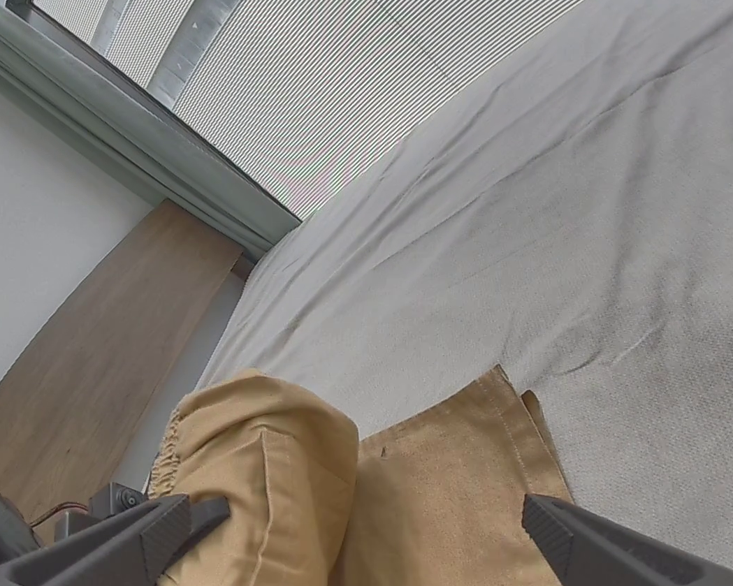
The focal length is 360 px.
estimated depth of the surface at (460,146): 66.0 centimetres
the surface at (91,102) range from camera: 103.4 centimetres
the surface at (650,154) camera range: 28.8 centimetres
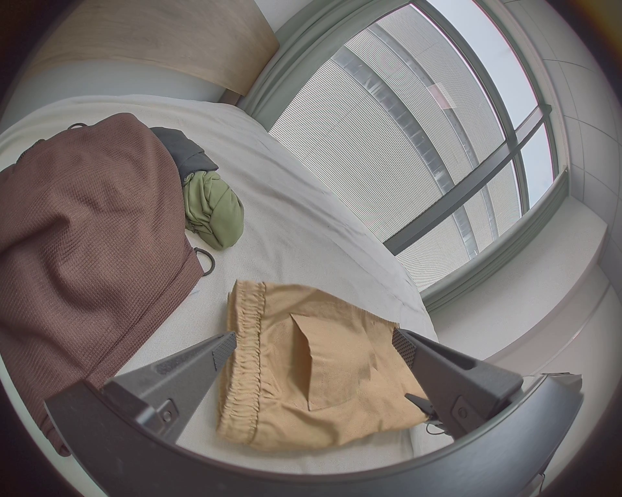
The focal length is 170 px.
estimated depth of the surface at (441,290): 144.9 centimetres
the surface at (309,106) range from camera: 88.2 centimetres
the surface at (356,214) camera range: 133.3 centimetres
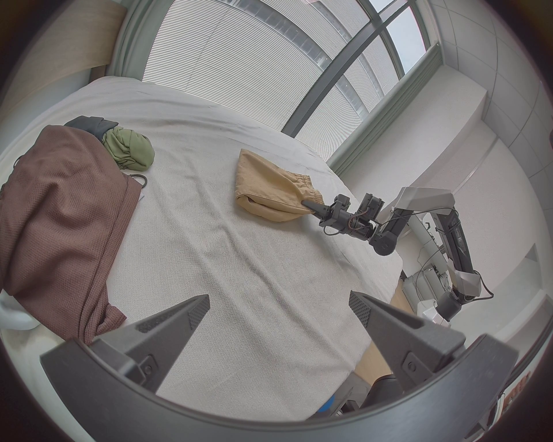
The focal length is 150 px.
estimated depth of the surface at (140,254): 15.2 centimetres
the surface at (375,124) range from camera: 142.9 centimetres
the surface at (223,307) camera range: 17.7 centimetres
